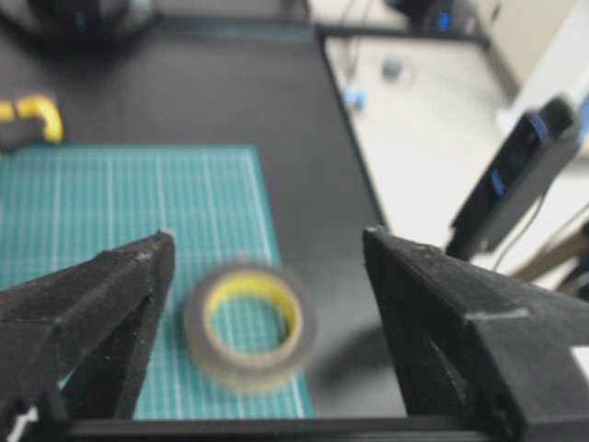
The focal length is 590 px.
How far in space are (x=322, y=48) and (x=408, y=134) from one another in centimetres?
98.0

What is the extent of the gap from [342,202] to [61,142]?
0.30 meters

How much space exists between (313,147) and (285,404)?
0.982 feet

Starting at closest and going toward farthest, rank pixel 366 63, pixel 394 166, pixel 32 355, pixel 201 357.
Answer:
pixel 32 355 → pixel 201 357 → pixel 394 166 → pixel 366 63

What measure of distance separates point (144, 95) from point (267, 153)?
15.5cm

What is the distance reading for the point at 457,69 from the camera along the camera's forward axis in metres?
1.94

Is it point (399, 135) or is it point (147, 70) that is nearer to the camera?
point (147, 70)

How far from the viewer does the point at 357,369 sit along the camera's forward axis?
51.5cm

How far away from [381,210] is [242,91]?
0.726 ft

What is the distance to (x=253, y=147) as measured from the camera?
0.65 meters

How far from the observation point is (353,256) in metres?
0.59

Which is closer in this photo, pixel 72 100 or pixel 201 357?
pixel 201 357

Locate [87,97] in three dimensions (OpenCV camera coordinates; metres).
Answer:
(-0.215, -0.132, 0.644)

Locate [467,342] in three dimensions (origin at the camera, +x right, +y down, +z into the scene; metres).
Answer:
(0.031, 0.021, 0.098)

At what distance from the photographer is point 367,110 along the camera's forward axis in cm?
173.2

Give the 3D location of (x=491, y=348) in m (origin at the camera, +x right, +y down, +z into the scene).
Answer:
(0.032, 0.020, 0.090)

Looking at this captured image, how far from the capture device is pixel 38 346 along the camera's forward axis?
3.44 inches

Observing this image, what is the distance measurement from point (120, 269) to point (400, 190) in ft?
4.89

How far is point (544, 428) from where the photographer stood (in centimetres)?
8.3

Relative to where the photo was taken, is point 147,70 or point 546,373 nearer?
point 546,373

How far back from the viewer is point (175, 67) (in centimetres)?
69.9

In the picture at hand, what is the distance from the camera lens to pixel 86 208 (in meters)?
0.56

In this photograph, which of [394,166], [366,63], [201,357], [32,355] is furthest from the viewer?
[366,63]
